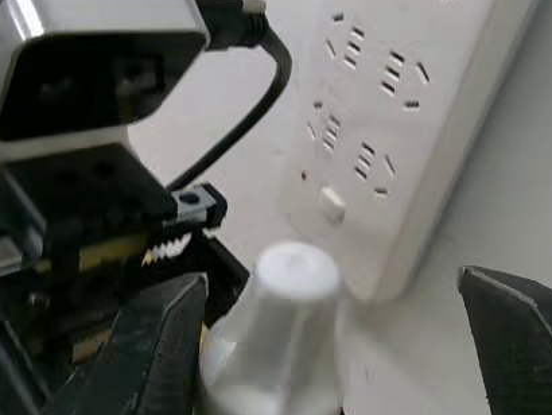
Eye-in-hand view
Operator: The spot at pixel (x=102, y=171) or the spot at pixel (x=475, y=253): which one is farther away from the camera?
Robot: The spot at pixel (x=475, y=253) is the more distant one.
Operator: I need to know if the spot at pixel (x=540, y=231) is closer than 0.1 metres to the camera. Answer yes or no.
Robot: no
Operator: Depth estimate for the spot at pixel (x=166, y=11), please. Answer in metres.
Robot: Its depth is about 0.109 metres.
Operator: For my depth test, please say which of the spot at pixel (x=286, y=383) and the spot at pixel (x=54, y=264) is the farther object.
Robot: That would be the spot at pixel (x=54, y=264).
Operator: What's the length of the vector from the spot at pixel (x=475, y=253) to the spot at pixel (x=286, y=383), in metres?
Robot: About 0.176 metres.
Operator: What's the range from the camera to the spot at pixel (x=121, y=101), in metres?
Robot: Its depth is about 0.129 metres.
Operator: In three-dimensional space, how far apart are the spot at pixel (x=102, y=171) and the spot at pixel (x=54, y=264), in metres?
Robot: 0.028 metres or so.
